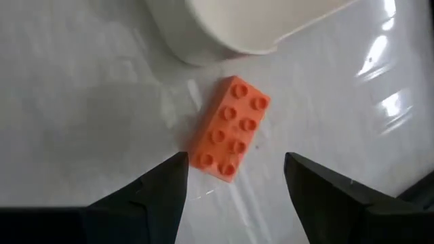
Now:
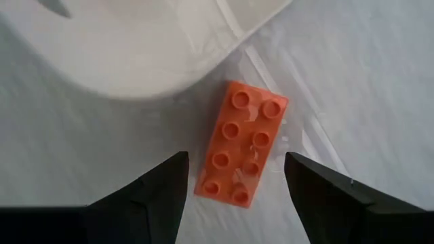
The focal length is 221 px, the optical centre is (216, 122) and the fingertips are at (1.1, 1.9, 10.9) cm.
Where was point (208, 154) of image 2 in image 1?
[208, 131]
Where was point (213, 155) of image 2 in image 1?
[213, 131]
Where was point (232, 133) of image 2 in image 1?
[231, 116]
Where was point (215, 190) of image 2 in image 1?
[210, 162]
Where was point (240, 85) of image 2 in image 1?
[242, 80]
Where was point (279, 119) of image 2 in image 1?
[263, 112]
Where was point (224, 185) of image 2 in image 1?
[217, 158]
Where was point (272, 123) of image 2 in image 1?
[259, 114]
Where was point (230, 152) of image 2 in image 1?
[227, 130]
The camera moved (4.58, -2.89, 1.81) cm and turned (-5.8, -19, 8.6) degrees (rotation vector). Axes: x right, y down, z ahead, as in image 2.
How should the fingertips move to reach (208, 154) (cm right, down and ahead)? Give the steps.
Same point in image 1: (208, 131)
Lens distortion: small
Without the rotation = (208, 131) rotated by (5.8, 19, -8.6) degrees = (283, 104)
Parallax in x = 283 − 208 = 75 px
Pixels from centre = 283 − 216 = 67 px
Depth = (focal length × move right − pixels from centre × move ahead) / parallax = (221 × 4.58 − 67 × 1.81) / 75 = (1012.18 − 121.27) / 75 = 890.91 / 75 = 11.9 cm
Right of the camera = (x − centre x) × depth / focal length = (208 − 216) × 11.9 / 221 = -0.4 cm
Down from the camera = (y − centre y) × depth / focal length = (154 − 122) × 11.9 / 221 = 1.7 cm
Offset = (right, down, depth) − fingertips = (-0.4, 1.7, 11.9) − (1.1, 1.9, 10.9) = (-1.5, -0.2, 1.0) cm
Is that point where the fingertips would close? maybe
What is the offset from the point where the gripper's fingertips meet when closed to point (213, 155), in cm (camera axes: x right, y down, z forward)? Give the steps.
Same point in image 1: (213, 131)
Lens distortion: small
Without the rotation = (213, 131) rotated by (5.8, 19, -8.6) degrees = (288, 103)
Parallax in x = 288 − 213 = 75 px
Pixels from centre = 288 − 216 = 72 px
Depth = (focal length × move right − pixels from centre × move ahead) / parallax = (221 × 4.58 − 72 × 1.81) / 75 = (1012.18 − 130.32) / 75 = 881.86 / 75 = 11.8 cm
Right of the camera = (x − centre x) × depth / focal length = (213 − 216) × 11.8 / 221 = -0.2 cm
Down from the camera = (y − centre y) × depth / focal length = (155 − 122) × 11.8 / 221 = 1.8 cm
Offset = (right, down, depth) − fingertips = (-0.2, 1.8, 11.8) − (1.1, 1.9, 10.9) = (-1.3, -0.1, 0.9) cm
Is that point where the fingertips would close? maybe
